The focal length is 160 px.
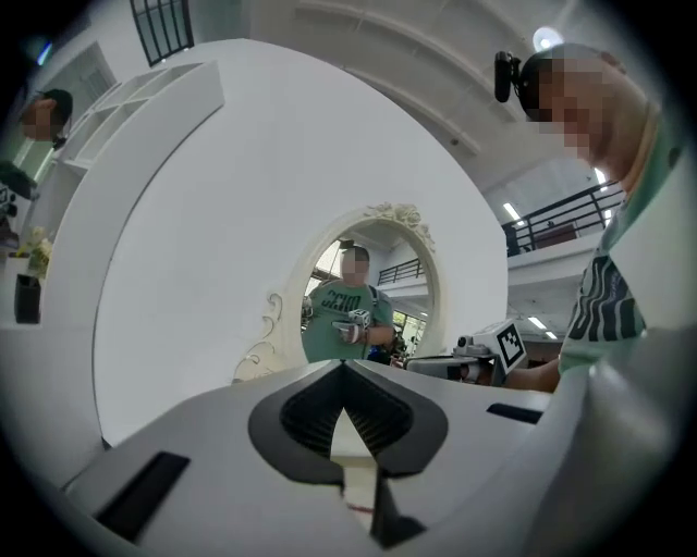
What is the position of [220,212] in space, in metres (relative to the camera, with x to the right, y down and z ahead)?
(-0.383, -0.199, 0.401)

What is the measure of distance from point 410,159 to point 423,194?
0.212m

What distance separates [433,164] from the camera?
0.735 metres

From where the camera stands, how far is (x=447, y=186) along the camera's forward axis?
2.396 feet

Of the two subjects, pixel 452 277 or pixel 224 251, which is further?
pixel 452 277

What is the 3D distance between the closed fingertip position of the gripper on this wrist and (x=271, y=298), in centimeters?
35.5

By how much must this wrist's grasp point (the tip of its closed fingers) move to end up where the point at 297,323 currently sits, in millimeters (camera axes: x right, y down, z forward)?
(-136, 61, 291)

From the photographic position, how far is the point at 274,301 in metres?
0.399

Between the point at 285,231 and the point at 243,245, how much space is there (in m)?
0.126

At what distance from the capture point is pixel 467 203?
2.566 ft

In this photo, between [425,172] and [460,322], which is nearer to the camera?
[460,322]

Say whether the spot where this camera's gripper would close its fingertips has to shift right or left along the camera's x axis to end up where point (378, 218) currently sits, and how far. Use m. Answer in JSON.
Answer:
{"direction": "right", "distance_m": 0.090}

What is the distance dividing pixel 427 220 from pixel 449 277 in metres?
0.246

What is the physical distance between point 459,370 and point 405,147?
0.945 m

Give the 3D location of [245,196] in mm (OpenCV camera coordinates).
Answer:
(-316, -255, 428)

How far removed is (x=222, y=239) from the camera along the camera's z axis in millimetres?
394

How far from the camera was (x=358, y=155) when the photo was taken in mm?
563

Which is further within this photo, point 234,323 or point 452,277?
point 452,277

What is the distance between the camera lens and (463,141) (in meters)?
3.124

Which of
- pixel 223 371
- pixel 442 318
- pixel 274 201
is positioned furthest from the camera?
pixel 442 318

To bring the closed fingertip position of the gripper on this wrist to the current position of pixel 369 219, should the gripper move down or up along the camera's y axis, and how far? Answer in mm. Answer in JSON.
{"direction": "up", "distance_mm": 243}

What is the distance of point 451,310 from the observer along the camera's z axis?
1.841 feet

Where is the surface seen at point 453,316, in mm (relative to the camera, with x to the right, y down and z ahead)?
(405, 144, 562)

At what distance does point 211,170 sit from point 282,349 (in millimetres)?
636

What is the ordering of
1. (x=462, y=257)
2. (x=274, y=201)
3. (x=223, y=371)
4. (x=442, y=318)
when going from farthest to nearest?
1. (x=462, y=257)
2. (x=442, y=318)
3. (x=274, y=201)
4. (x=223, y=371)

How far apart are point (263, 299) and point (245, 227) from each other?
0.214 metres

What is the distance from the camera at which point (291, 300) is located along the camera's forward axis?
1.326 ft
